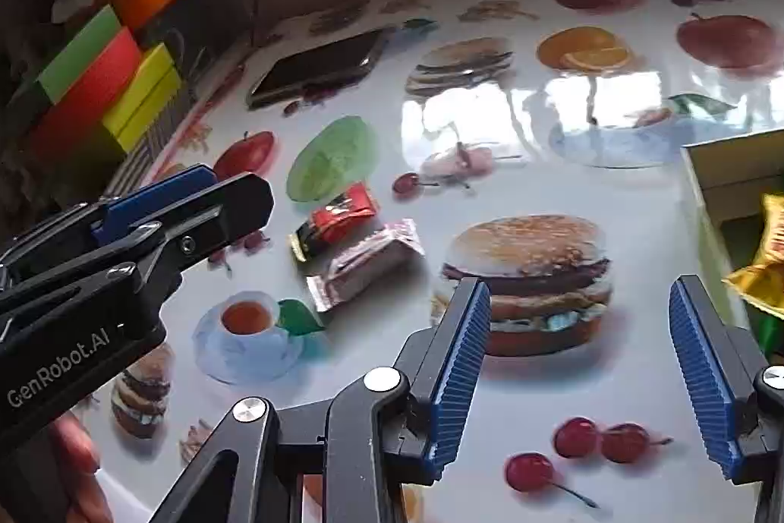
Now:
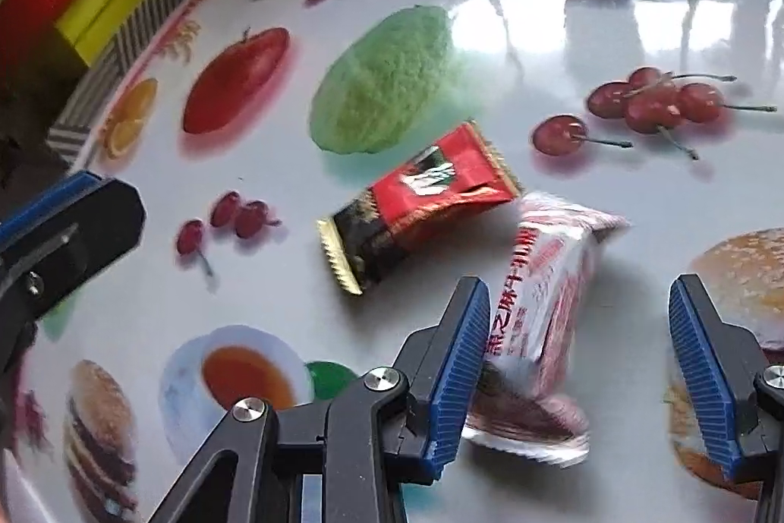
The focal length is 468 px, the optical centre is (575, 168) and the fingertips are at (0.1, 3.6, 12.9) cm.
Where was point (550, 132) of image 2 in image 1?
[402, 182]
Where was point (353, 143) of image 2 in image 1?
[308, 196]
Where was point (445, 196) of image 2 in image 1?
[346, 213]
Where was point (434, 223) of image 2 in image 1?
[339, 227]
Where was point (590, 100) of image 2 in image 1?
[424, 162]
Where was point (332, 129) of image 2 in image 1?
[298, 189]
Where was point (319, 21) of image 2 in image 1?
[292, 127]
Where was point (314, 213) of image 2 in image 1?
[287, 232]
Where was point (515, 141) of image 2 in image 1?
[386, 188]
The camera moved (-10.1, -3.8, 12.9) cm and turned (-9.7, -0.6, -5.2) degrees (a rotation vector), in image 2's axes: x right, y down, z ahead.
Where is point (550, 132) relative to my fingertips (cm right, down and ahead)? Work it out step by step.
Match in image 1: (402, 182)
Lens distortion: too large to triangulate
Depth by eye ≈ 16.4 cm
Right of the camera = (x - centre x) × depth / focal length = (550 - 575) × 16.4 / 468 = -0.9 cm
Down from the camera = (y - centre y) × depth / focal length = (132 - 168) × 16.4 / 468 = -1.3 cm
From the fingertips = (right, down, depth) - fingertips = (-0.9, -1.3, 16.4) - (0.1, 3.6, 12.9) = (-1.0, -4.9, 3.5) cm
Would closing now pinch that exact spot? no
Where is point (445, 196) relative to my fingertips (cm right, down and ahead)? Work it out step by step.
Match in image 1: (346, 213)
Lens distortion: too large to triangulate
Depth by eye ≈ 13.9 cm
Right of the camera ≈ -4.0 cm
Down from the camera ≈ 0.9 cm
From the fingertips = (right, down, depth) - fingertips = (-4.0, 0.9, 13.9) - (0.1, 3.6, 12.9) = (-4.1, -2.7, 1.0) cm
Would closing now pinch that exact spot? no
